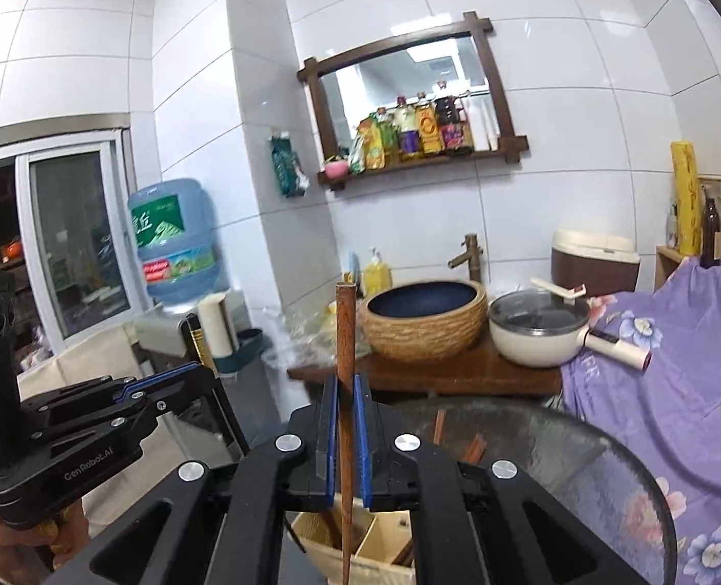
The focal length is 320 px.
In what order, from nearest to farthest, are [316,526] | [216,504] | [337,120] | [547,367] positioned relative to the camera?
[216,504] < [316,526] < [547,367] < [337,120]

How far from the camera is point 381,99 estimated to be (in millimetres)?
1024

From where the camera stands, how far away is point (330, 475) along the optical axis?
0.070 m

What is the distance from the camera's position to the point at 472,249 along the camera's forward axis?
3.217ft

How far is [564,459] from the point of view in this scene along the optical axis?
40.5cm

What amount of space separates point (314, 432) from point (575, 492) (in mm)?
505

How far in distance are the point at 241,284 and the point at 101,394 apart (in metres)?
0.914

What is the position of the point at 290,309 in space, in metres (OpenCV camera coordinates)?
(-0.227, 0.054, 1.003)

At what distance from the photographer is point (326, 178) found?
113.0cm

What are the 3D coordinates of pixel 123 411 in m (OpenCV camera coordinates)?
(-0.108, 0.055, 0.107)

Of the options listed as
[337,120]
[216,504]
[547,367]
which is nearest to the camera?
[216,504]

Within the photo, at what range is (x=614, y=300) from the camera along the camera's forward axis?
650mm

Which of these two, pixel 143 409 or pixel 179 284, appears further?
pixel 179 284

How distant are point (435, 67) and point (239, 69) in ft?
2.218

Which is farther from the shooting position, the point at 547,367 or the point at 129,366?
the point at 129,366

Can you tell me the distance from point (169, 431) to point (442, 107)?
60.01 inches

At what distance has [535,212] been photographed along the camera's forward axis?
935 millimetres

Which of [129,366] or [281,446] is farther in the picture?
[129,366]

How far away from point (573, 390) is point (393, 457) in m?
0.738

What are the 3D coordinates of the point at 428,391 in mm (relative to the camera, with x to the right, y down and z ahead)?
(173, 248, 757)

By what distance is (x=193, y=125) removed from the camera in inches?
34.99

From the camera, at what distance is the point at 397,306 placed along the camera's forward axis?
105.5cm

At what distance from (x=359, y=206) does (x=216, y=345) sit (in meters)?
0.728
